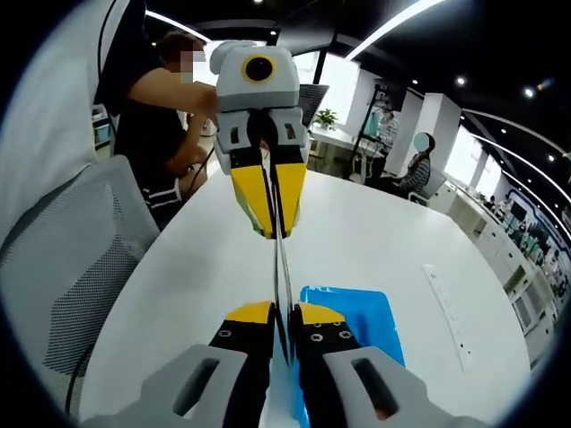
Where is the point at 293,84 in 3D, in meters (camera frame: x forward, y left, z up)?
(0.144, -0.007, 0.118)

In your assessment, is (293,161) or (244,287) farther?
(244,287)

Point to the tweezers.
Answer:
(282, 257)

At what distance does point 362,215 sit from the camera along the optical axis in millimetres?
508

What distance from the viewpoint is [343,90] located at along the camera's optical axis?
3.456 meters

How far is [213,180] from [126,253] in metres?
0.313

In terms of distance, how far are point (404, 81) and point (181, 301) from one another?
5117 millimetres

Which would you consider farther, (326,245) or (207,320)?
(326,245)

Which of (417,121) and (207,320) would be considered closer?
(207,320)

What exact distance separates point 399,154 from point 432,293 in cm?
458.6

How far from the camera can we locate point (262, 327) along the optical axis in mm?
75

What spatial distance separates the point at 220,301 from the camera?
0.218 m

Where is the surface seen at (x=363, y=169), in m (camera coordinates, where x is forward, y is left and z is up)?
(2.110, -0.936, 0.546)

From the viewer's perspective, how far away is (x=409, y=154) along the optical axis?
3.572 m

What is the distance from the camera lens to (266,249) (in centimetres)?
31.9

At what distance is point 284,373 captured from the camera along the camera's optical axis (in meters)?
0.155

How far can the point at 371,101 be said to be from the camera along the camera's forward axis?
1.512 meters

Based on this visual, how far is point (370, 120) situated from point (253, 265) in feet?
6.151
